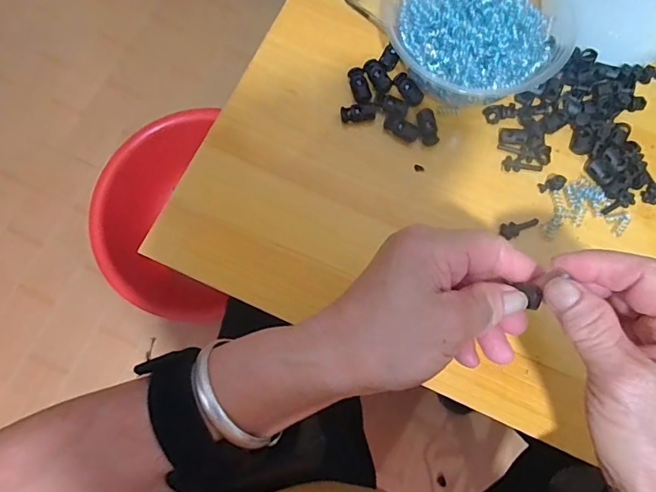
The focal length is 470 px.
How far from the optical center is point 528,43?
327 mm

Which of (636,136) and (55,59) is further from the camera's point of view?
(55,59)

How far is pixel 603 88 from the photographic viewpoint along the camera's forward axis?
345mm

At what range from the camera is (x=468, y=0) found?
337 mm

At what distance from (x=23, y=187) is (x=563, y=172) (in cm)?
99.0

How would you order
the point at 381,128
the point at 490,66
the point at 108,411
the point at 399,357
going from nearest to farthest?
the point at 399,357, the point at 108,411, the point at 490,66, the point at 381,128

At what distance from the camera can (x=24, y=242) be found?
908 millimetres

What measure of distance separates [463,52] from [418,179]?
0.099m

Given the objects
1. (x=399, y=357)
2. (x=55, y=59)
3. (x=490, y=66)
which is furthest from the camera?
(x=55, y=59)

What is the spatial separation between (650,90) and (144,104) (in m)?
0.922

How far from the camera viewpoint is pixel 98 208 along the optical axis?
0.797 m

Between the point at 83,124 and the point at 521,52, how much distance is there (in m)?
0.924

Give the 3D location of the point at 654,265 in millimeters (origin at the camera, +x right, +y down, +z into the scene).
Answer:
(146, 9, 196)

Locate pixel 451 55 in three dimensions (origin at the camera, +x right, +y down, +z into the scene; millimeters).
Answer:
(90, -139, 326)

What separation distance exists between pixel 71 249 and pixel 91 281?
0.070 metres

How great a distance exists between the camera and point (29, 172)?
964 millimetres

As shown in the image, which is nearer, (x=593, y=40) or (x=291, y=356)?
(x=291, y=356)

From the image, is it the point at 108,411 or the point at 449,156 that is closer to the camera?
the point at 108,411

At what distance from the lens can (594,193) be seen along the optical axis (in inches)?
13.19

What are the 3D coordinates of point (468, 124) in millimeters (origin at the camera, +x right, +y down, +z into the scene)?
(111, -96, 354)

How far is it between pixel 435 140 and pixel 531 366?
7.06 inches

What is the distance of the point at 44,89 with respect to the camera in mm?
1013

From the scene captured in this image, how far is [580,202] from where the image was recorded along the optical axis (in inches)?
13.18
